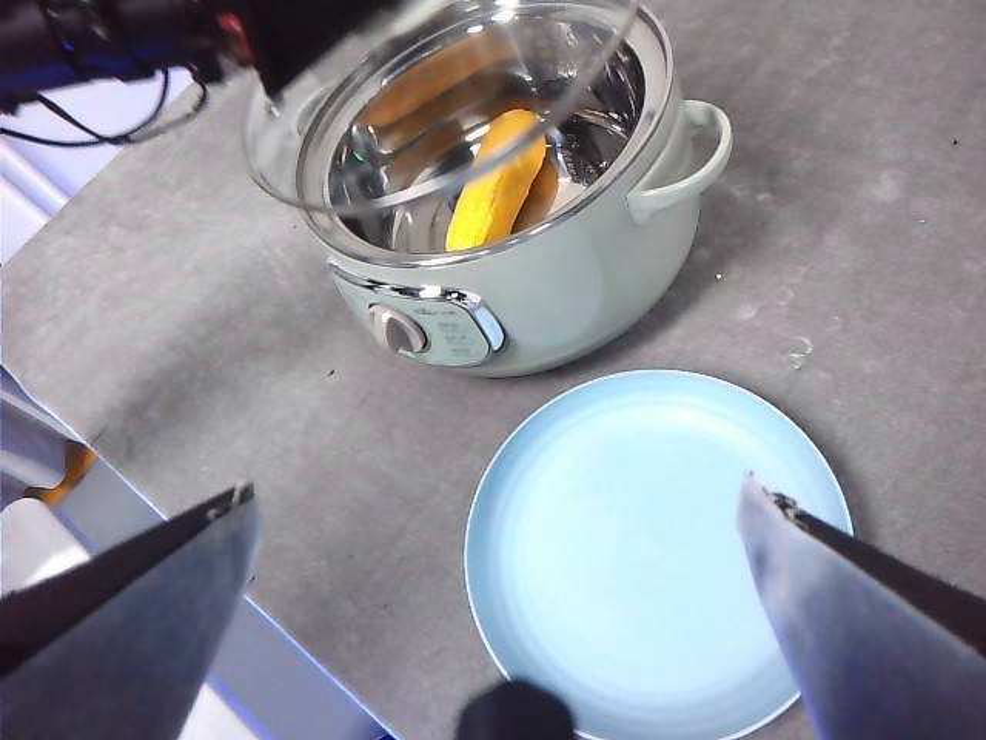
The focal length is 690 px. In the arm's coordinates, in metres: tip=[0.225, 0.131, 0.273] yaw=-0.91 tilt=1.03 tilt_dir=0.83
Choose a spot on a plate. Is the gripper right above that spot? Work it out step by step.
Plate: pixel (653, 548)
Where the gripper would land: (645, 729)
Offset right in the image ~ 0.016 m
Offset up in the image ~ 0.087 m
Image right, in the arm's axes = (cos(yaw), sin(yaw)) = (cos(-0.91), sin(-0.91)) = (0.614, -0.790)
Image up, in the arm's axes = (-sin(yaw), cos(yaw)) = (0.790, 0.614)
Move = offset right * image right + offset up * image up = 0.016 * (0.614, -0.790) + 0.087 * (0.790, 0.614) = (0.079, 0.041) m
Target = tip + move = (0.225, 0.131) + (0.079, 0.041) = (0.304, 0.172) m
Length of the move = sqrt(0.079**2 + 0.041**2) = 0.089 m
Lined up (within 0.02 m)? 0.089 >= 0.02, so no
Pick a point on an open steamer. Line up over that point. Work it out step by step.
Open steamer: pixel (570, 292)
Where the gripper would land: (645, 729)
Offset right in the image ~ -0.008 m
Offset up in the image ~ 0.203 m
Image right, in the arm's axes = (cos(yaw), sin(yaw)) = (cos(-0.91), sin(-0.91)) = (0.614, -0.790)
Image up, in the arm's axes = (-sin(yaw), cos(yaw)) = (0.790, 0.614)
Move = offset right * image right + offset up * image up = -0.008 * (0.614, -0.790) + 0.203 * (0.790, 0.614) = (0.155, 0.131) m
Target = tip + move = (0.225, 0.131) + (0.155, 0.131) = (0.380, 0.262) m
Length of the move = sqrt(0.155**2 + 0.131**2) = 0.203 m
Lined up already (within 0.02 m)? 0.203 >= 0.02, so no
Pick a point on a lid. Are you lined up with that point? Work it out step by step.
Lid: pixel (447, 91)
Where the gripper would land: (645, 729)
Offset right in the image ~ -0.083 m
Offset up in the image ~ 0.392 m
Image right, in the arm's axes = (cos(yaw), sin(yaw)) = (cos(-0.91), sin(-0.91)) = (0.614, -0.790)
Image up, in the arm's axes = (-sin(yaw), cos(yaw)) = (0.790, 0.614)
Move = offset right * image right + offset up * image up = -0.083 * (0.614, -0.790) + 0.392 * (0.790, 0.614) = (0.259, 0.306) m
Target = tip + move = (0.225, 0.131) + (0.259, 0.306) = (0.484, 0.437) m
Length of the move = sqrt(0.259**2 + 0.306**2) = 0.401 m
Lined up (within 0.02 m)? 0.401 >= 0.02, so no
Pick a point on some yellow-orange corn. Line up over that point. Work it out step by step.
Yellow-orange corn: pixel (496, 179)
Where the gripper would land: (645, 729)
Offset right in the image ~ -0.051 m
Offset up in the image ~ 0.308 m
Image right, in the arm's axes = (cos(yaw), sin(yaw)) = (cos(-0.91), sin(-0.91)) = (0.614, -0.790)
Image up, in the arm's axes = (-sin(yaw), cos(yaw)) = (0.790, 0.614)
Move = offset right * image right + offset up * image up = -0.051 * (0.614, -0.790) + 0.308 * (0.790, 0.614) = (0.212, 0.229) m
Target = tip + move = (0.225, 0.131) + (0.212, 0.229) = (0.437, 0.360) m
Length of the move = sqrt(0.212**2 + 0.229**2) = 0.312 m
Lined up already (within 0.02 m)? 0.312 >= 0.02, so no
